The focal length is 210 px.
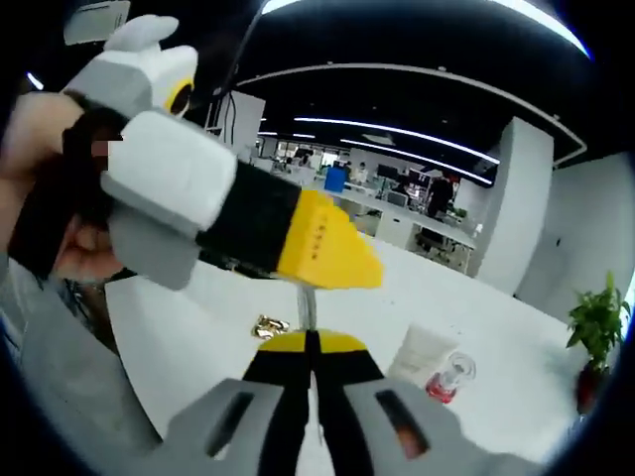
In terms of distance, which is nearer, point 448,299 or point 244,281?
point 244,281

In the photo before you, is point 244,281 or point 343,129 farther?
point 343,129

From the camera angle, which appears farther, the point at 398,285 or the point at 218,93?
the point at 398,285

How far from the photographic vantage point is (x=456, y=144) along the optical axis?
11.235 ft

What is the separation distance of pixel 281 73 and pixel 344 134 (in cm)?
282.1

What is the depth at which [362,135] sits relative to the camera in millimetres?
5101

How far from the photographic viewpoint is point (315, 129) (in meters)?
5.274

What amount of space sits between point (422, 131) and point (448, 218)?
215.1 cm

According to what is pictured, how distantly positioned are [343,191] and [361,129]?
9.632ft

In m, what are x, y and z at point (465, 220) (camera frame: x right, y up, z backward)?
(2.941, 0.323, -3.306)

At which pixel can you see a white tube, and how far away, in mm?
[421, 352], 168 mm

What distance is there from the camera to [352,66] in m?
2.136

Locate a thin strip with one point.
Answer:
[310,305]

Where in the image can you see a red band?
(443, 388)

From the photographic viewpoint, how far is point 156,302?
1.077 feet

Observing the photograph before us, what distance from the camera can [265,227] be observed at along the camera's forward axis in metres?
0.060

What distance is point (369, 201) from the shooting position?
2.797 metres

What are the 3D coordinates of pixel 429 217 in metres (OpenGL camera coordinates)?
(1.871, 0.321, -3.070)

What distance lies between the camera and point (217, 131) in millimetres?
487

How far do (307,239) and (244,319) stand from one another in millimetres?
380
